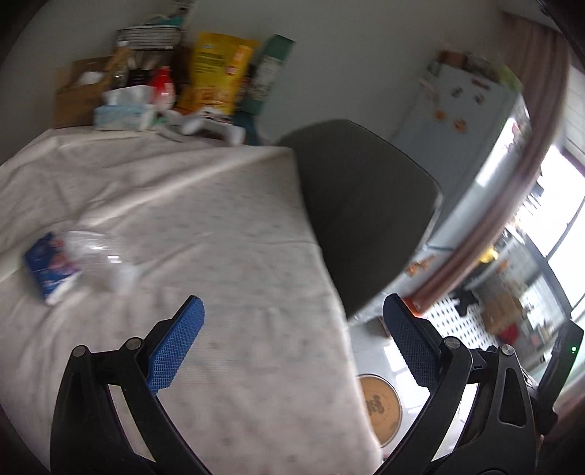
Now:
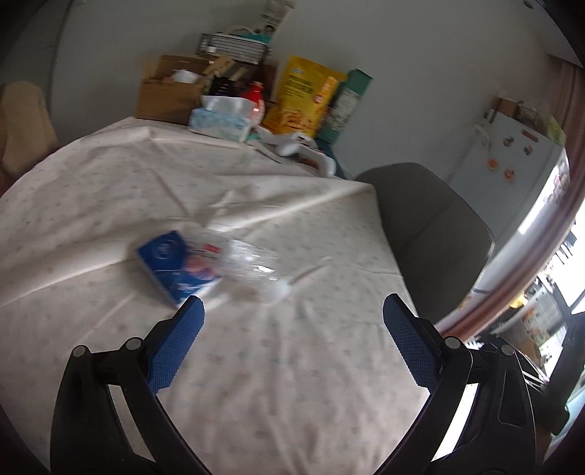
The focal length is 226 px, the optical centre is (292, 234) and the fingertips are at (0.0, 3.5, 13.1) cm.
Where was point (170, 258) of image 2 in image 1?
[43, 258]
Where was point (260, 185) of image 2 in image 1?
[143, 168]
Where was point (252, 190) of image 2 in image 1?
[134, 175]
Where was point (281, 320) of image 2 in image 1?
[135, 310]
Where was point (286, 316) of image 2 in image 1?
[141, 306]
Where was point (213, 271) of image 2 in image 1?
[72, 265]
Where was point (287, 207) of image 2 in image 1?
[168, 185]
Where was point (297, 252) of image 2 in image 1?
[170, 232]
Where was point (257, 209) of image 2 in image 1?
[133, 194]
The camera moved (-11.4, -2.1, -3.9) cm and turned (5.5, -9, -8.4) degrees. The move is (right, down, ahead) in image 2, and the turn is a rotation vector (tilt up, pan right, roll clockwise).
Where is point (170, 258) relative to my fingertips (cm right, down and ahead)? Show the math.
Same point in image 1: (43, 258)
Lens distortion: too large to triangulate
Depth ~ 18.7 cm
Right of the camera ~ -11.3 cm
Down from the camera ~ 2.3 cm
From the fingertips = (right, down, depth) - fingertips = (-11.3, 2.3, 18.7) - (0.0, 3.5, 13.1) = (-11.3, -1.2, 5.6) cm
If I closed now, would that point be between the fingertips? no
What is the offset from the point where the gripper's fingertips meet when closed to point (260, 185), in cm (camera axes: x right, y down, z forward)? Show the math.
Same point in image 1: (143, 168)
Lens distortion: too large to triangulate
Depth ~ 36.3 cm
Right of the camera ~ -5.2 cm
Down from the camera ~ -8.1 cm
From the fingertips = (right, down, depth) - fingertips = (-5.2, -8.1, 36.3) - (0.0, 3.5, 13.1) = (-5.2, -11.6, 23.2) cm
If I closed now, would that point be between the fingertips? no
